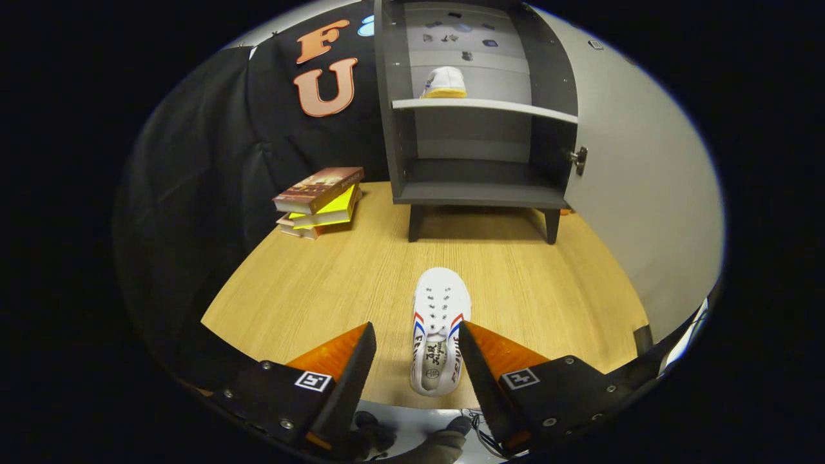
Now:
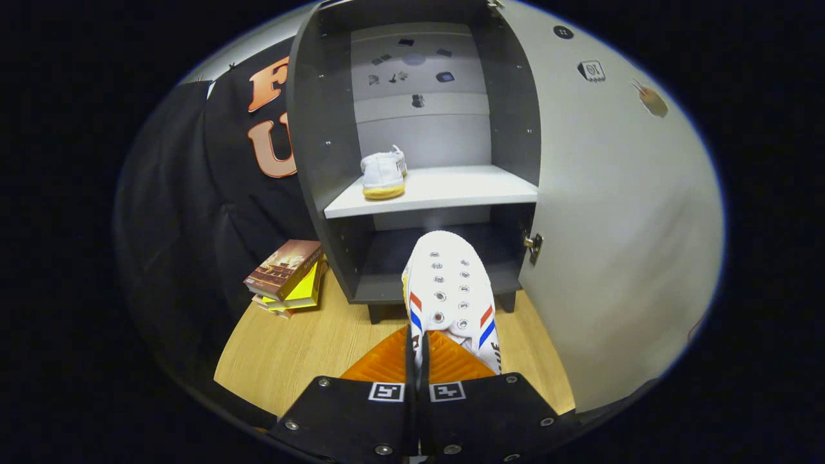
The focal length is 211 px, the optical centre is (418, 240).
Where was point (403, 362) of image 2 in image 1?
on the gripper
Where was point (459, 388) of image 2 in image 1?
on the gripper
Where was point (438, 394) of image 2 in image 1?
on the gripper
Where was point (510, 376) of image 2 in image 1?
on the gripper
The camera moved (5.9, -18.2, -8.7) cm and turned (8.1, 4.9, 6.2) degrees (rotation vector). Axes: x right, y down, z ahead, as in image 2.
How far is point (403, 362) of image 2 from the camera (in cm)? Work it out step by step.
Same point in image 1: it moves with the camera, so can't triangulate
Depth by eye: about 9.7 cm
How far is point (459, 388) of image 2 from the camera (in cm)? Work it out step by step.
Same point in image 1: it moves with the camera, so can't triangulate
Depth by eye: about 6.4 cm
